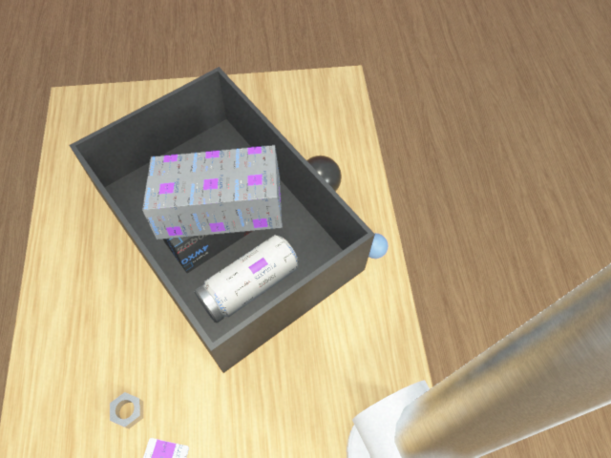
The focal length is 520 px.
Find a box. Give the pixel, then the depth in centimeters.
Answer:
[213,193], 67.6 centimeters

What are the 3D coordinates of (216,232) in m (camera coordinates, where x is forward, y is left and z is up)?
(0.714, 0.122, -0.005)

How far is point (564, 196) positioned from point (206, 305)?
158.1 cm

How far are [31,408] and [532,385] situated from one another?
640 millimetres

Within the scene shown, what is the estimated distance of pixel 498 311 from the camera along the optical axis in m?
1.659

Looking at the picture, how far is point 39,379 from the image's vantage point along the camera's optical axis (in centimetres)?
72.2

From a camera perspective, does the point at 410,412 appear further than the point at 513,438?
Yes

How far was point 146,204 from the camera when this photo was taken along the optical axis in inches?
26.43

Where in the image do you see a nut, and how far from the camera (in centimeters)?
[117, 406], 69.3 centimeters

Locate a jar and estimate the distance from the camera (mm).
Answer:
[247, 278], 730 mm

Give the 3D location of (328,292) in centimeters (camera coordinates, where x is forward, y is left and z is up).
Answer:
(76.9, -3.4, -9.3)

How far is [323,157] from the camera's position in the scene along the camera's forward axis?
825mm

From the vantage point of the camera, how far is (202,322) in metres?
0.761

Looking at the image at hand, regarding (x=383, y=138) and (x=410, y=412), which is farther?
(x=383, y=138)

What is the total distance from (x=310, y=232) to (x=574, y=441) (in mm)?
1157

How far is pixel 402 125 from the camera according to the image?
200.6 cm

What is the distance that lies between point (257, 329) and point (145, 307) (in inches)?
7.79

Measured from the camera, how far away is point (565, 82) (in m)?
2.124

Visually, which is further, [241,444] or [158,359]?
[158,359]

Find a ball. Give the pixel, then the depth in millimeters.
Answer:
(378,246), 785 millimeters

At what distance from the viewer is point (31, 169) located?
1.884m
